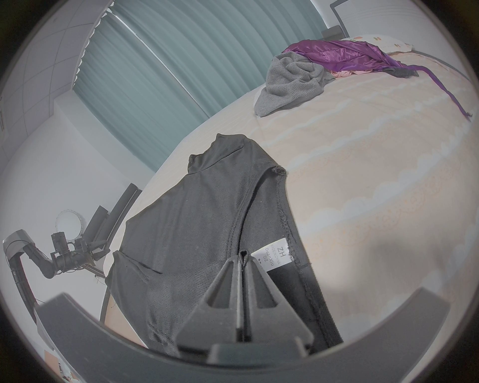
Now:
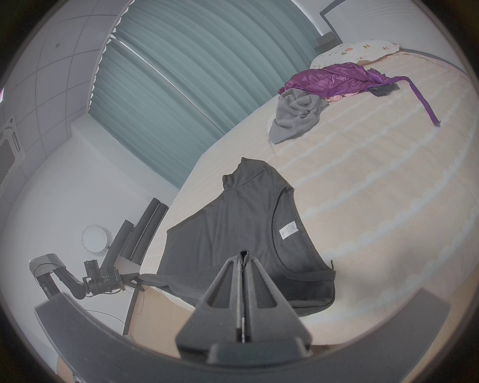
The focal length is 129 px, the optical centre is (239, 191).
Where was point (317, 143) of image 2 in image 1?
[324, 111]
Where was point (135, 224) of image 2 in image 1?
[109, 211]
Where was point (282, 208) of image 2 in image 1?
[263, 203]
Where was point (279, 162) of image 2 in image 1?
[265, 136]
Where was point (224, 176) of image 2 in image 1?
[191, 157]
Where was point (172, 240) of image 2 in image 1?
[129, 233]
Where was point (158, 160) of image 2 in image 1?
[139, 143]
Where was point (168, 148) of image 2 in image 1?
[149, 131]
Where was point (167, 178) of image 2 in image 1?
[147, 163]
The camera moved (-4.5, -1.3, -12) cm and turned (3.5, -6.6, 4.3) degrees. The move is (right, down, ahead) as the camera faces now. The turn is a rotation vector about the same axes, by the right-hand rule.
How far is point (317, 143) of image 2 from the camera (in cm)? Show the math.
Same point in image 1: (324, 111)
Lens distortion: too large to triangulate
Depth ~ 27.9 cm
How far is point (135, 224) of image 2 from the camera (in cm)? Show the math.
Same point in image 1: (109, 211)
Lens distortion: too large to triangulate
Depth ~ 183.0 cm
